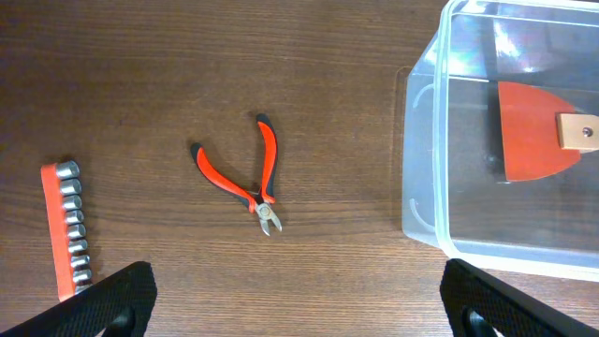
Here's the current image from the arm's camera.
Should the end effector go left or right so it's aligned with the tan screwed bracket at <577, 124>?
Right.
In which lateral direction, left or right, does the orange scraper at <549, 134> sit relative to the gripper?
Right.
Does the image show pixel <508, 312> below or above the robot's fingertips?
Below.
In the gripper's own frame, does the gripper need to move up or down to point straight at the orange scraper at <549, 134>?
Down.
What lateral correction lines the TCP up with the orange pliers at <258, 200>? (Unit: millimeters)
38 mm to the left.
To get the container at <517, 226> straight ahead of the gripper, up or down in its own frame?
Down.
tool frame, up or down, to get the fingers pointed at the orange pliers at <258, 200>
Down.
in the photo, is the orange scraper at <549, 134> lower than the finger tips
No.
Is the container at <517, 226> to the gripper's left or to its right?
Right.
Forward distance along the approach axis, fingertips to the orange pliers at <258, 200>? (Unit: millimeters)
164 mm.
